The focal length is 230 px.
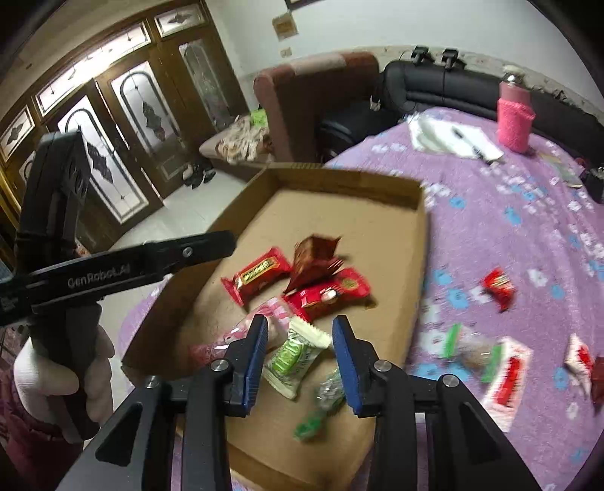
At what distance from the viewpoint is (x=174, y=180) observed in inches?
97.25

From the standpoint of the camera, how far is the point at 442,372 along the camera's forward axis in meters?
0.132

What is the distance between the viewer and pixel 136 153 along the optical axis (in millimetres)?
1968

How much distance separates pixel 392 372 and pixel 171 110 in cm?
309.8

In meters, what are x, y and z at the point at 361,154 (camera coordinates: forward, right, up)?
(0.336, 0.102, 0.172)

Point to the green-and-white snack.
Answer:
(293,355)

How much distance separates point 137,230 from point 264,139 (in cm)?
189.6

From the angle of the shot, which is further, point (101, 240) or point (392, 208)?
point (101, 240)

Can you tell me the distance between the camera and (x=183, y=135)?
2299mm

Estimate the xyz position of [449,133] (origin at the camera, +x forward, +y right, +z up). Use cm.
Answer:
(34.0, 30.4, 25.7)

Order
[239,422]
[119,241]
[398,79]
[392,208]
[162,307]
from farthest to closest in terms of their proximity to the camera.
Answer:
[119,241]
[398,79]
[392,208]
[162,307]
[239,422]

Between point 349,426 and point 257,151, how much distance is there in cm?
160.4

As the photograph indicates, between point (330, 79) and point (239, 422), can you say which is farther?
point (330, 79)

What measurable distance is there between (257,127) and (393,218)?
196.7 cm

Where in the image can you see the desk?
[510,234]

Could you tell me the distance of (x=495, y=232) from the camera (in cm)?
18.8

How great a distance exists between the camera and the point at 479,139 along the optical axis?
308 mm

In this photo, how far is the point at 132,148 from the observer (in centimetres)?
189.9

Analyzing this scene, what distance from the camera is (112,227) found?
6.946 feet
